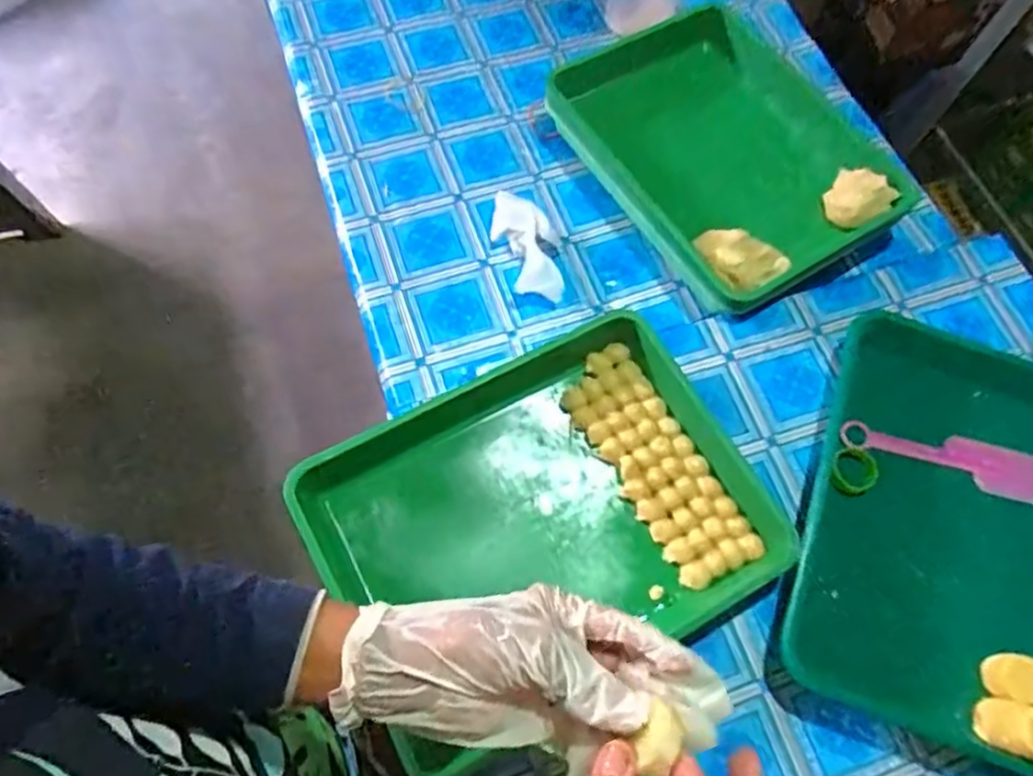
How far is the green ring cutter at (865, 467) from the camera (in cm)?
63.3
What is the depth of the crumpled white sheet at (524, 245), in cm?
74.0
